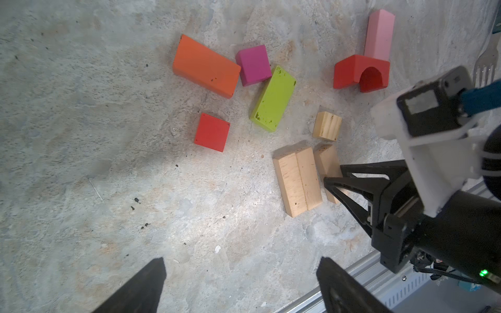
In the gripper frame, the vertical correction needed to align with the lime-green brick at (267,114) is 4.9 cm up.
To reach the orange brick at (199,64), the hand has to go left.
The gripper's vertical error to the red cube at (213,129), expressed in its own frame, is 4.0 cm up.
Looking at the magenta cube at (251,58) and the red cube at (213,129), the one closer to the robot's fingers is the red cube.
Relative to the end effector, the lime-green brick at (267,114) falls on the right.
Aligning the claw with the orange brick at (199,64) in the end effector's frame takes 3.7 cm left and 9.5 cm up.
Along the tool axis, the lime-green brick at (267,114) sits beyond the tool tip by 13.5 cm.
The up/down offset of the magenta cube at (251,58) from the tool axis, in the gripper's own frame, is 10.1 cm up.
